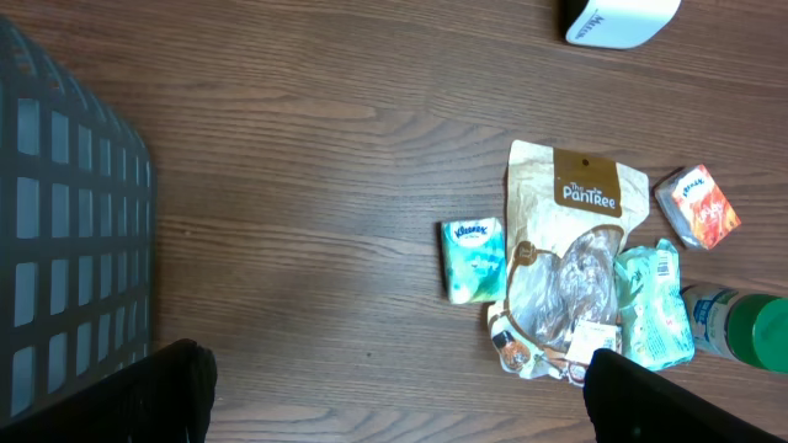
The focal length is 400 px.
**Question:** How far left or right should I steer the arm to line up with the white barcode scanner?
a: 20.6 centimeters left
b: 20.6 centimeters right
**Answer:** b

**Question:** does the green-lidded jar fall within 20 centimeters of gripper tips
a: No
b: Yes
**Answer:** a

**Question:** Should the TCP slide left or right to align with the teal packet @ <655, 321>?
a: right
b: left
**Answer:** a

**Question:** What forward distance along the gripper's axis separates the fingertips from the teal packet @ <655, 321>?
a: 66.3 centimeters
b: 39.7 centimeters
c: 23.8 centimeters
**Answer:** c

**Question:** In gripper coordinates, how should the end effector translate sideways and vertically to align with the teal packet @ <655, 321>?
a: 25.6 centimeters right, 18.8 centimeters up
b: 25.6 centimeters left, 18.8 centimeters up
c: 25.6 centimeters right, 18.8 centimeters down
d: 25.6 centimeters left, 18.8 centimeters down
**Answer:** c

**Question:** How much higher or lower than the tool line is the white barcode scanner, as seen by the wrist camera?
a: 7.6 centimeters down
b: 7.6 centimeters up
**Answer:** b

